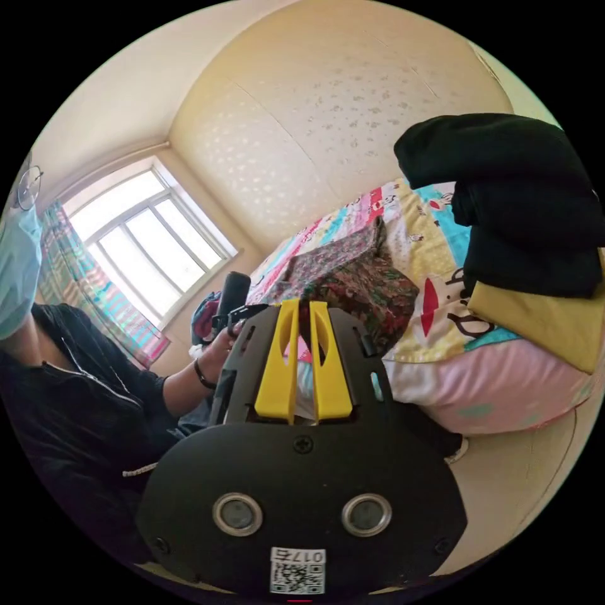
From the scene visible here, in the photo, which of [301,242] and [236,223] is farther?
[236,223]

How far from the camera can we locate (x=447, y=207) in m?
0.498

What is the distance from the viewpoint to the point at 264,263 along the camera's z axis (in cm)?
194.2

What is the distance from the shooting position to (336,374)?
7.1 centimetres

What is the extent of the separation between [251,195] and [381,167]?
157.3cm

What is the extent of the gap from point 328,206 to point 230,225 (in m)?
1.462

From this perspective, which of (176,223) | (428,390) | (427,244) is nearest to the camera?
(428,390)

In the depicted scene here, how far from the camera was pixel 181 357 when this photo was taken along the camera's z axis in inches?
62.86

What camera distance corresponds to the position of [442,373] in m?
0.206

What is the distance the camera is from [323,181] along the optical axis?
5.126 ft

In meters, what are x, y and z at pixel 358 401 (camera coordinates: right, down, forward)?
(0.022, 0.036, 0.061)

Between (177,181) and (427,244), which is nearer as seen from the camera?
(427,244)

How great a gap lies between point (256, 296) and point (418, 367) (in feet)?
3.580

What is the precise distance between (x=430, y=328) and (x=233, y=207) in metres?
2.716

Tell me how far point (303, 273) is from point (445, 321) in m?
0.741

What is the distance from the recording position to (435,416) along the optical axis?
189mm

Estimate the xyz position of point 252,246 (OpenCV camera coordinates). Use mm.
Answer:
(-749, -919, 2517)

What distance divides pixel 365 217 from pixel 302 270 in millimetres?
597

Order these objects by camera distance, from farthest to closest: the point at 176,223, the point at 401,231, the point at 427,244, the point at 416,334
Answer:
the point at 176,223
the point at 401,231
the point at 427,244
the point at 416,334

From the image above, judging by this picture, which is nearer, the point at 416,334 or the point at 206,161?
the point at 416,334

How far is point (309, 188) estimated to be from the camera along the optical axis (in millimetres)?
1670

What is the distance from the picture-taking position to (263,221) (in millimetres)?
2211

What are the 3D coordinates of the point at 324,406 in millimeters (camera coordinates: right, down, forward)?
(9, 37, 60)
